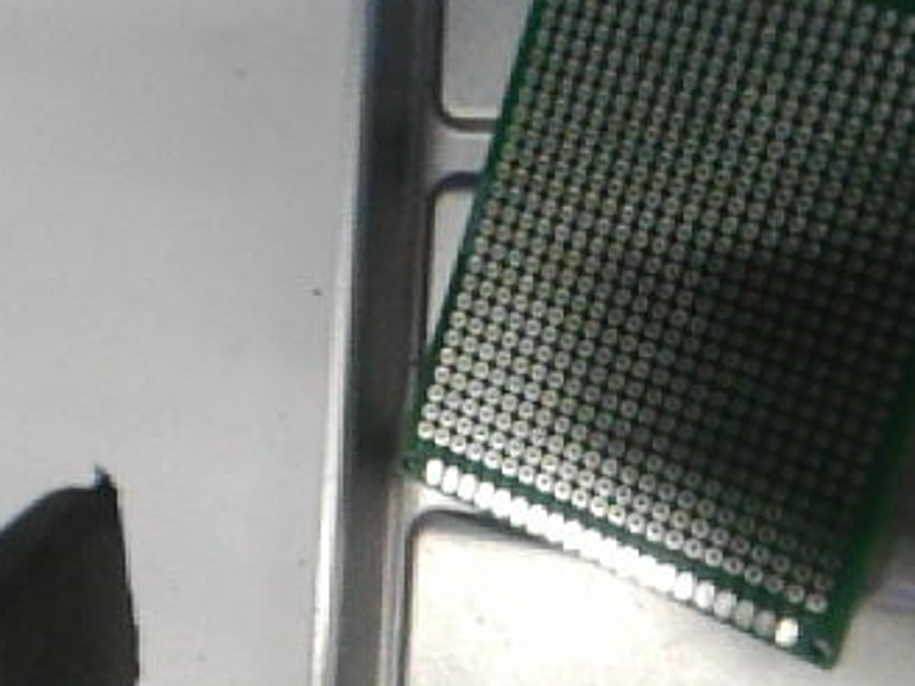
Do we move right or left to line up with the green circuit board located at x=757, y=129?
right
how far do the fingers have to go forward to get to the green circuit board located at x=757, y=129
60 millimeters
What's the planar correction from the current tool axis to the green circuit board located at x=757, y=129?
right by 26 millimeters, up by 20 millimeters
